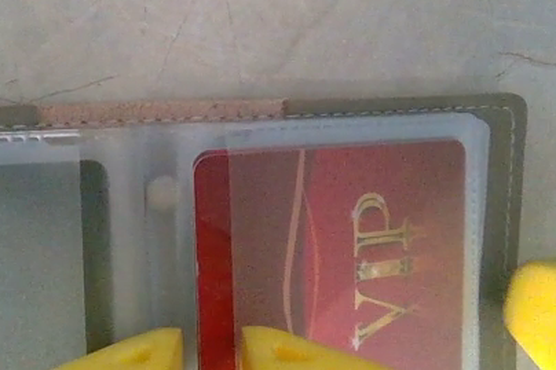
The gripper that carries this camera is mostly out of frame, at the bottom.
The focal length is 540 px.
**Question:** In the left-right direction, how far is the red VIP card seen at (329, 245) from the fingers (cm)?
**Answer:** Right by 2.1 cm.

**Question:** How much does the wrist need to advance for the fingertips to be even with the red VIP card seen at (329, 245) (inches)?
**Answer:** 0.4 in.

